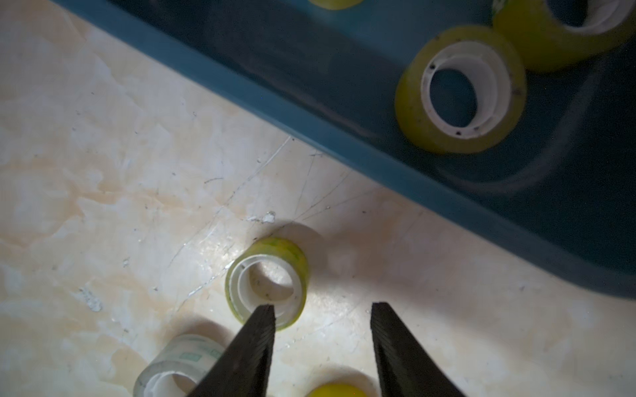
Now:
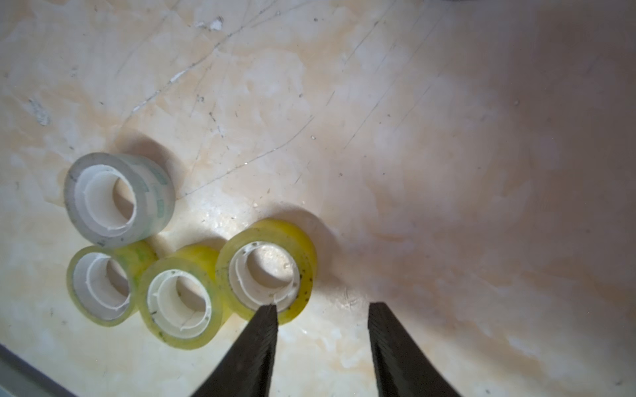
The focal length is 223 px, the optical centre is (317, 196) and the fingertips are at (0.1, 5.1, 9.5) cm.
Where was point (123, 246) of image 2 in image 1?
out of view
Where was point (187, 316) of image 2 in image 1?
out of view
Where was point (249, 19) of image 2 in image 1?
[300, 212]
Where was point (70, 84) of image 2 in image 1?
[122, 273]
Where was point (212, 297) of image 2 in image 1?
out of view
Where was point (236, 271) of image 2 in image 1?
out of view
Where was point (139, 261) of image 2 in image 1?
out of view
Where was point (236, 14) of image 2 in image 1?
[287, 209]
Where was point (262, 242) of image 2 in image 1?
out of view
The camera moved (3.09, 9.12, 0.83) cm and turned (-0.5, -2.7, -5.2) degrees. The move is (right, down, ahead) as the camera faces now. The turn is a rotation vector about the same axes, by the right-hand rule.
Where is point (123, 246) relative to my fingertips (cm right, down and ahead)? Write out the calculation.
Match in image 1: out of view, so can't triangulate
Estimated depth ≈ 11.6 cm
Right of the camera = (x - centre x) * depth / focal length = (123 - 317) * 11.6 / 223 = -10.1 cm
Down from the camera = (y - centre y) * depth / focal length = (246 - 196) * 11.6 / 223 = 2.6 cm
Offset = (right, down, depth) - fingertips = (-10.1, 2.6, 11.6) - (0.1, 5.1, 9.5) = (-10.2, -2.5, 2.1) cm
Between the fingers? no
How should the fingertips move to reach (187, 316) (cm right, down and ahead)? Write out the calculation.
Match in image 1: out of view, so can't triangulate
Estimated depth ≈ 12.9 cm
Right of the camera ≈ -7.6 cm
Down from the camera ≈ 6.5 cm
Offset = (right, down, depth) - fingertips = (-7.6, 6.5, 12.9) - (0.1, 5.1, 9.5) = (-7.7, 1.4, 3.4) cm
Between the fingers? no
